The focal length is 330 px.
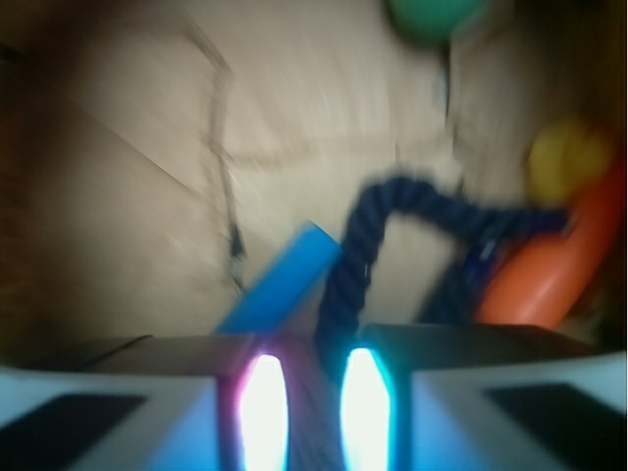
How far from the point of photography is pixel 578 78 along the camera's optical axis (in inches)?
4.93

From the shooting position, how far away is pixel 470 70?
130 mm

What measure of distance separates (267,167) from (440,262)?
0.280ft

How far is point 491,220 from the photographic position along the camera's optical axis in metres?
0.122

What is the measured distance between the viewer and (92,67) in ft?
0.428

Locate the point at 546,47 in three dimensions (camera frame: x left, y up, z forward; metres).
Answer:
(-0.107, 0.083, 0.127)

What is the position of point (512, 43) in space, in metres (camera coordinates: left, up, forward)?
(-0.091, 0.084, 0.128)

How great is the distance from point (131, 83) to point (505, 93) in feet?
0.520

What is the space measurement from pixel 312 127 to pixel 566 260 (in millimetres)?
111

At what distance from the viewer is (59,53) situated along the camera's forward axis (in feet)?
0.423

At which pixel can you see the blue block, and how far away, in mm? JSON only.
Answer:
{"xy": [285, 285], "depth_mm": 132}

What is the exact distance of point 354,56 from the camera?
13.1 cm

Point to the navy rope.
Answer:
(401, 194)

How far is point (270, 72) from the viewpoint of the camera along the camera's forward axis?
0.132m

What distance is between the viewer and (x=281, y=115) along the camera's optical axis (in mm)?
134

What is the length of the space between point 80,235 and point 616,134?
0.761 ft
